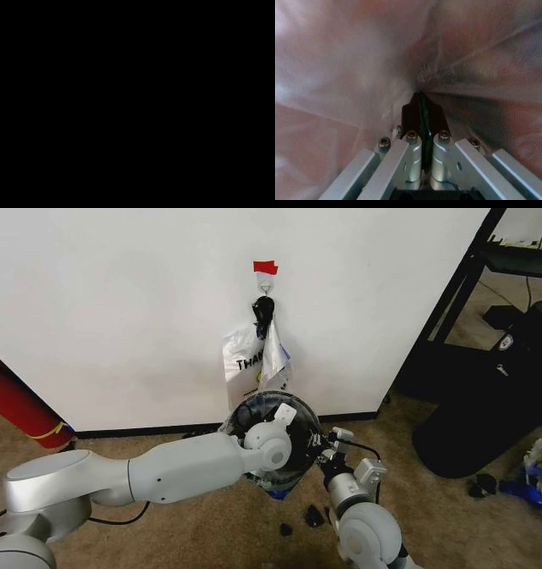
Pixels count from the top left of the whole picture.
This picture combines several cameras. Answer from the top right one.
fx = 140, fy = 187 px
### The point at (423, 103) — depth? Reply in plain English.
About 12.4 cm from the camera.

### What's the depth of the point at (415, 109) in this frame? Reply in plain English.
11.7 cm or so.

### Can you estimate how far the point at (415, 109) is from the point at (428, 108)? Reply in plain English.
About 1.2 cm.

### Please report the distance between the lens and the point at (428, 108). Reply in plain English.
I'd estimate 11.8 cm.

